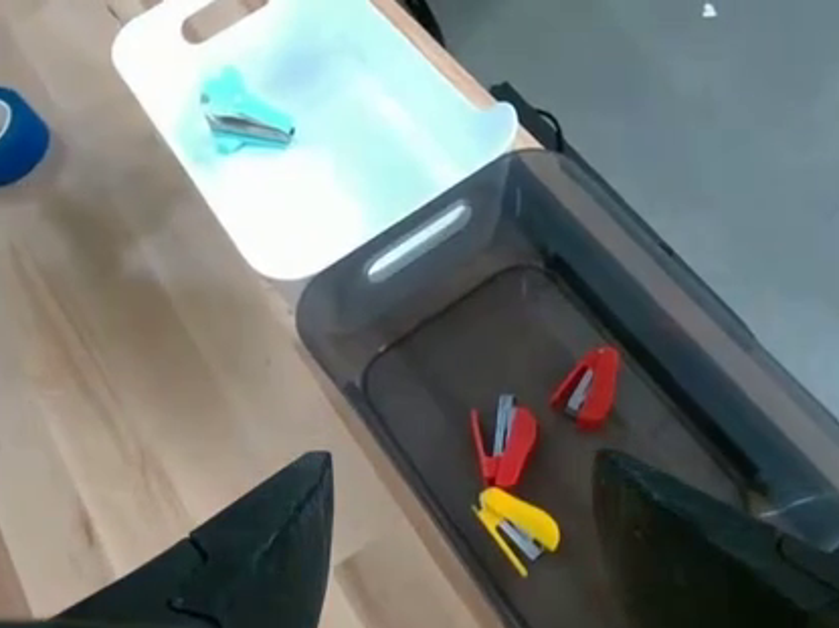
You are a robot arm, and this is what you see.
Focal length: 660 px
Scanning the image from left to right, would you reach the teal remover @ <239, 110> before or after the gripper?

Before.

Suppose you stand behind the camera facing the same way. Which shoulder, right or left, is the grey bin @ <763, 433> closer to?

Right.

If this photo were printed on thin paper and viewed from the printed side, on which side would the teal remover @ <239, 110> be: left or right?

Left.

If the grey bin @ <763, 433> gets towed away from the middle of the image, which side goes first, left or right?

Right.

